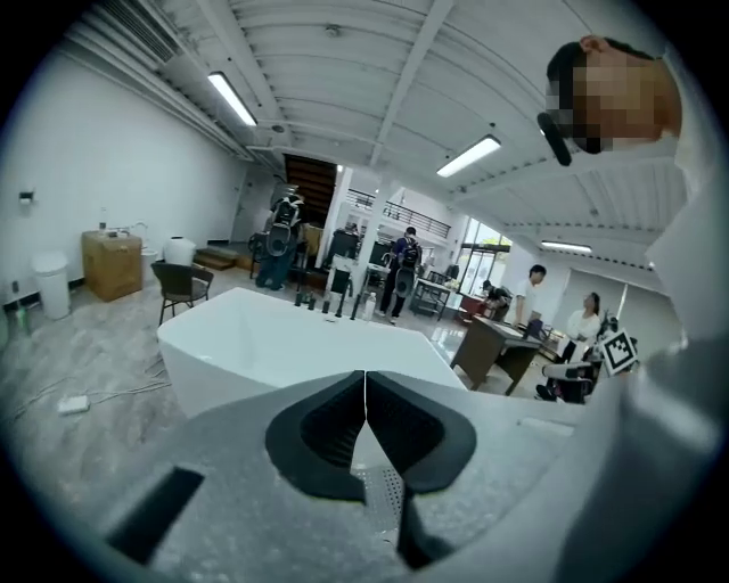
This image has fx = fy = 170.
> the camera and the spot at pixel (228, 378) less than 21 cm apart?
No
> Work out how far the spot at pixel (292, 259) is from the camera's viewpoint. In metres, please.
2.65 m
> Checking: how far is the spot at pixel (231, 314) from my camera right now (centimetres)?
89 cm
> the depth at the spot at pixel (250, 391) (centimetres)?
48 cm
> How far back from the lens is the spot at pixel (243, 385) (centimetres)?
48 cm
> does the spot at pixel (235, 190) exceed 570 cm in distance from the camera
No
